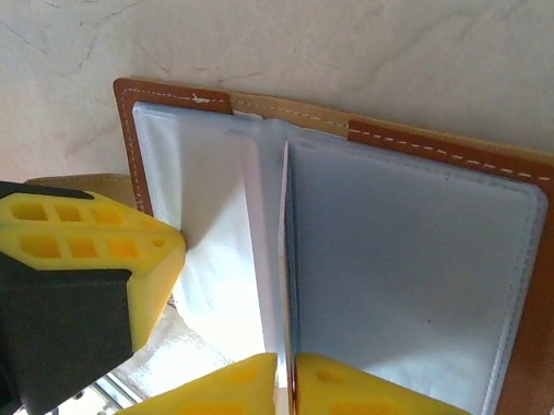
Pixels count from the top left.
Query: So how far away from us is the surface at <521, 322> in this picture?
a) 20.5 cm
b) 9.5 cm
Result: b) 9.5 cm
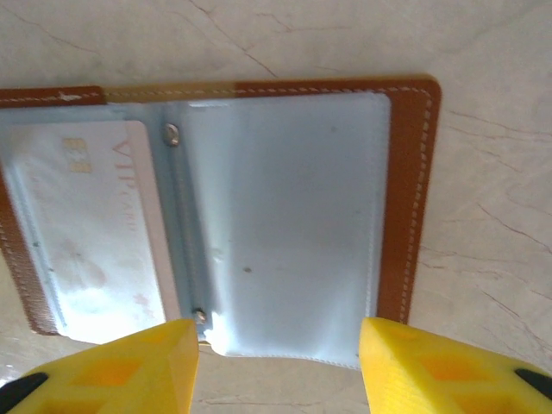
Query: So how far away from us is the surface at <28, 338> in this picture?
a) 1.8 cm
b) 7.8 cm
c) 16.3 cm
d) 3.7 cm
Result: c) 16.3 cm
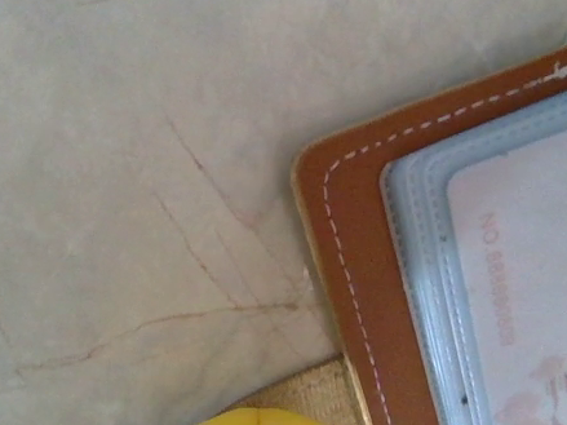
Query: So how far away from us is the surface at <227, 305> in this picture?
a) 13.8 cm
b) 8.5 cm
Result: b) 8.5 cm
